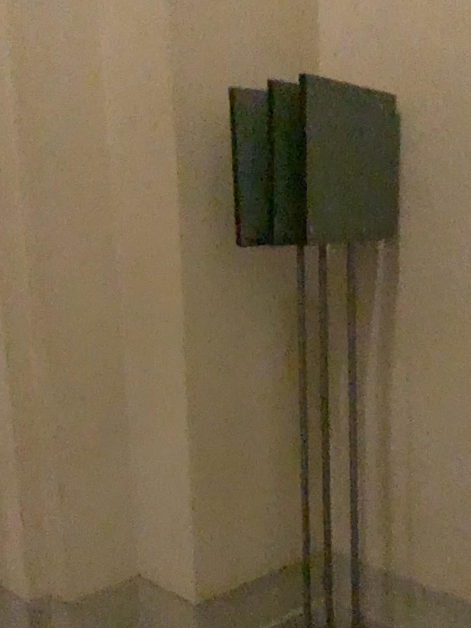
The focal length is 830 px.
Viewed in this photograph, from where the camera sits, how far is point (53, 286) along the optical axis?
249cm

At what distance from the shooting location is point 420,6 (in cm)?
237

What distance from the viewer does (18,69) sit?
7.75ft

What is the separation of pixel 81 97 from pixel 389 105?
89 cm

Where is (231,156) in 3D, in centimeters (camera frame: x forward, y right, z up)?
(237, -1, 44)

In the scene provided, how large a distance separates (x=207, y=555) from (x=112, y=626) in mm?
392

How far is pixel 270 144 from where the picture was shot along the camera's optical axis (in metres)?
2.27

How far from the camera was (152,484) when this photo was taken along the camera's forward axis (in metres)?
2.58

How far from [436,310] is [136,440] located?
991 millimetres

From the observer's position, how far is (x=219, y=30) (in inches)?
94.9

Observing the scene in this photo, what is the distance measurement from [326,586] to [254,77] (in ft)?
5.59

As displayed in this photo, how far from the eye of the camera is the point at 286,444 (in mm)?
2727

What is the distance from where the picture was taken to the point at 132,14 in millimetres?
2353

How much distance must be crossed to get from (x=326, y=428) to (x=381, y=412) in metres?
0.21

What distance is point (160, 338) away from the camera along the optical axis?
2.48m

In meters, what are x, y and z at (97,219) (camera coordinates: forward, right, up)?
(2.50, -0.41, 0.28)

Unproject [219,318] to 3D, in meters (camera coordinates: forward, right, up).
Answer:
(2.50, -0.05, -0.01)
